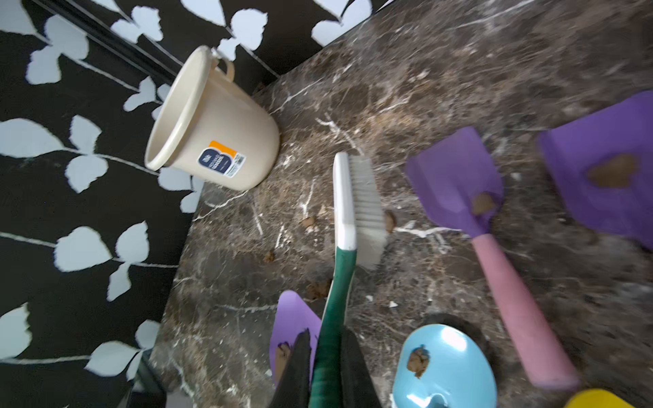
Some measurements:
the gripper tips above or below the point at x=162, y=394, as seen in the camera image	above
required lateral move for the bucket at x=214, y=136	left
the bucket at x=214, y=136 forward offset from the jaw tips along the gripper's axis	31.6 cm
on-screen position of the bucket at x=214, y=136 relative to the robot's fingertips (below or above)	above
